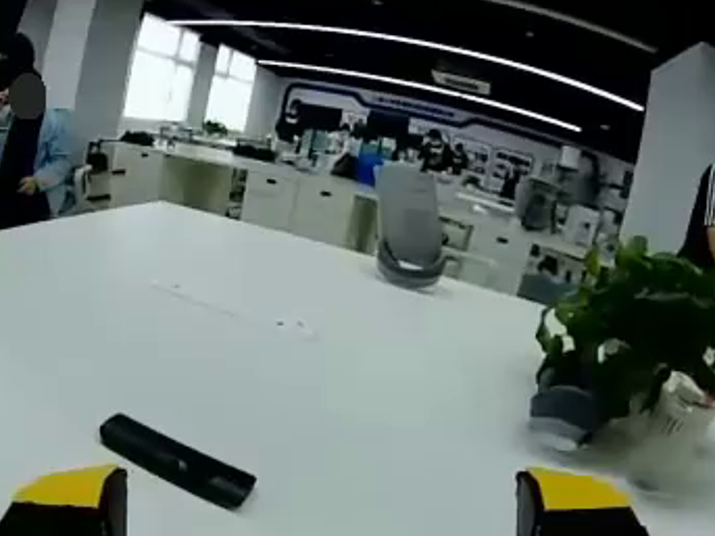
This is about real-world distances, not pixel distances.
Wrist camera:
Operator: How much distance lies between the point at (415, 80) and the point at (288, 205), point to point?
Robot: Roughly 292.0cm.
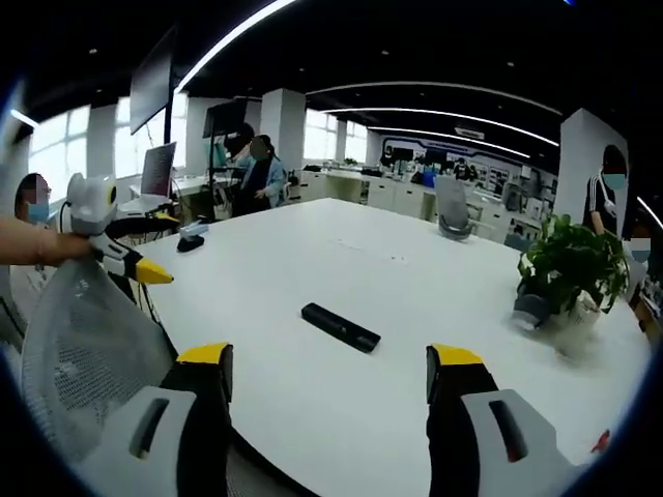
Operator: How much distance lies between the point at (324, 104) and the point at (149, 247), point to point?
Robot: Roughly 545.4cm.
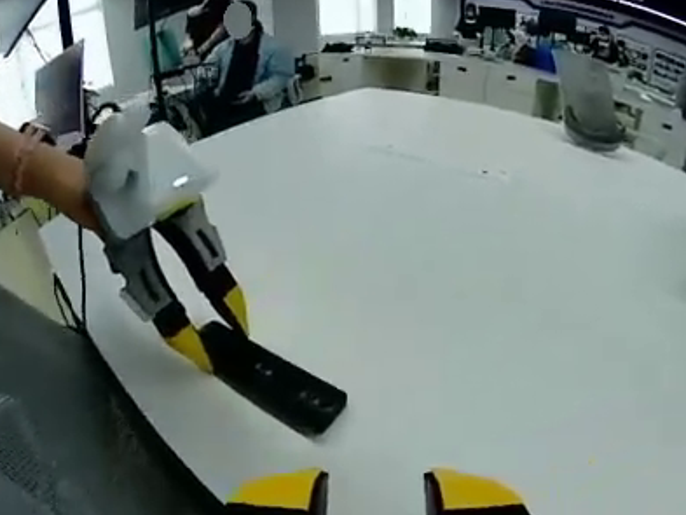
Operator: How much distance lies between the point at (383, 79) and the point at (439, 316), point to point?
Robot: Roughly 341.4cm.
